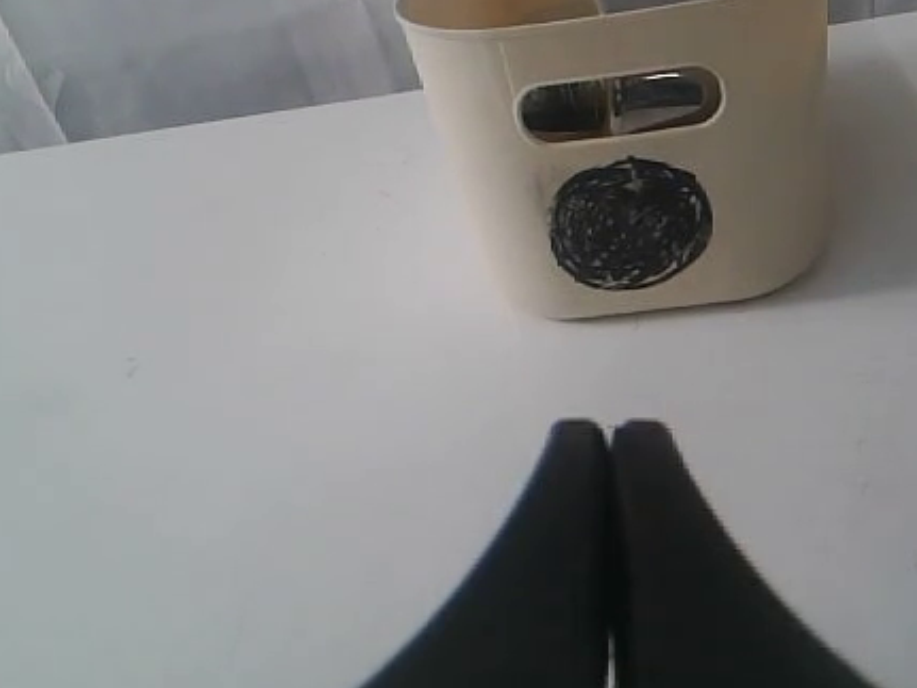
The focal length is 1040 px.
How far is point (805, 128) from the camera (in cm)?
42.1
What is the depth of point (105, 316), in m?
0.54
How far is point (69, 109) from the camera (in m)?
0.82
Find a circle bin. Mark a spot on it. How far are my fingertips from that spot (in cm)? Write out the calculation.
Where the fingertips would meet: at (609, 496), depth ≈ 12.0 cm
Circle bin: at (605, 222), depth ≈ 42.5 cm
Ahead = object depth − fingertip depth = 42.5 − 12.0 = 30.5 cm
Right of the fingertips ≈ 0.3 cm
Down from the fingertips ≈ -3.0 cm
Total distance = √(ahead² + right² + down²) = √(30.5² + 0.3² + (-3.0)²) = 30.6 cm
